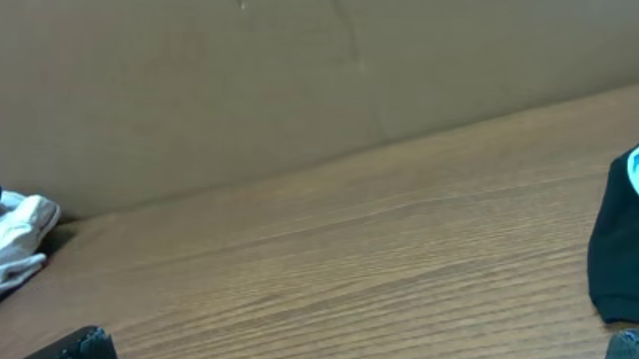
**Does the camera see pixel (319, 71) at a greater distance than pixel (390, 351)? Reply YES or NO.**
YES

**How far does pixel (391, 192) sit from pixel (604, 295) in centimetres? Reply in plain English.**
The segment joining pixel (604, 295) and pixel (391, 192) has a length of 25 cm.

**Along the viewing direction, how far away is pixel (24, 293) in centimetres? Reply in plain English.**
The distance from the camera to pixel (24, 293) comes out to 66 cm.

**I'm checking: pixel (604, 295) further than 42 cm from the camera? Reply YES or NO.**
NO

